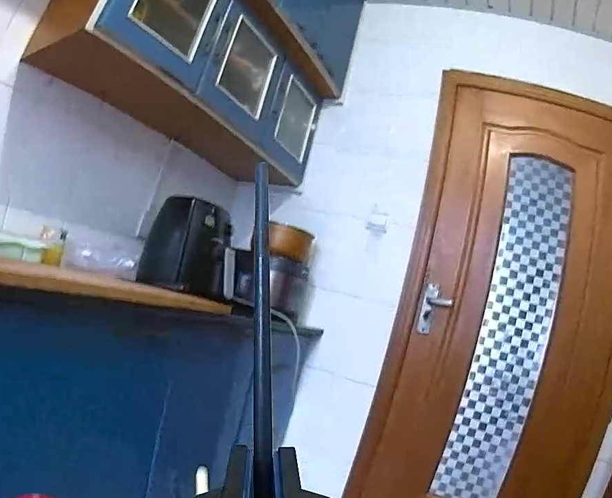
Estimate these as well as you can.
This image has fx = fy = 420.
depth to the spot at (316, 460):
1.44 m.
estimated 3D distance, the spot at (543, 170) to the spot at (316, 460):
1.40 m.
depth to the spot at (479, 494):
1.21 m.
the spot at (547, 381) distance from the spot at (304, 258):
0.96 m.
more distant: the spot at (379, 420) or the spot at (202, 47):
The spot at (379, 420).
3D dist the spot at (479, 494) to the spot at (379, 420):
0.46 m.
